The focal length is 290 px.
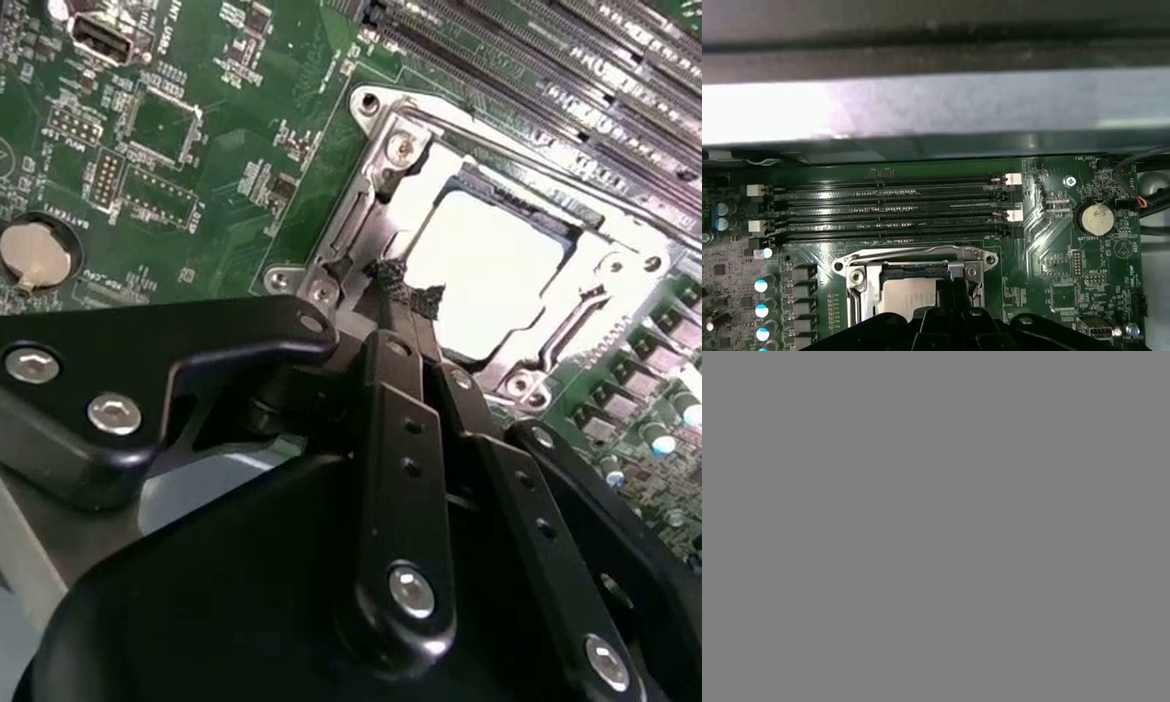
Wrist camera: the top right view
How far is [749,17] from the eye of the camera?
0.101ft

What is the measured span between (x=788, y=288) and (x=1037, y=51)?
0.196 meters

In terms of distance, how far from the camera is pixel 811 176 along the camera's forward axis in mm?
179

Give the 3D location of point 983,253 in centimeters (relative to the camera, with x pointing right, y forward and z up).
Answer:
(3.1, 18.0, -4.7)

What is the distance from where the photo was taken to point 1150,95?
0.103ft

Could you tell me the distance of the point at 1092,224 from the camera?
0.575 ft

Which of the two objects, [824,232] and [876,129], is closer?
[876,129]

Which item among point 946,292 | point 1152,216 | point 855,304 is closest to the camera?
point 946,292

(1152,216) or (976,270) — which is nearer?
(976,270)

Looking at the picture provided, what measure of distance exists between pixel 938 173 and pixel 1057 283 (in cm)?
10.1

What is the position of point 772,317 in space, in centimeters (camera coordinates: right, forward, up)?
(-10.0, 17.8, -8.6)

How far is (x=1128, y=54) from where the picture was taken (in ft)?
0.102

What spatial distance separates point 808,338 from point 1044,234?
15.6 centimetres

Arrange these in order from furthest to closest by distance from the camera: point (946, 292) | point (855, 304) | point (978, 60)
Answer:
point (855, 304)
point (946, 292)
point (978, 60)

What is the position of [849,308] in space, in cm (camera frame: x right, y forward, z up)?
(-5.1, 17.4, -7.8)

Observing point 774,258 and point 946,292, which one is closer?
point 946,292

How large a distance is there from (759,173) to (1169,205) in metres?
0.266

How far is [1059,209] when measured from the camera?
0.181 m

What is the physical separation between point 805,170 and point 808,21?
0.535 ft

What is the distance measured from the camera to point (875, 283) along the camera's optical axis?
17.3 cm

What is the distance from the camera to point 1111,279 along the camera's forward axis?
18.1 centimetres

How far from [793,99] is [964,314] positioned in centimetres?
10.6

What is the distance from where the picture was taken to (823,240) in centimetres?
17.9
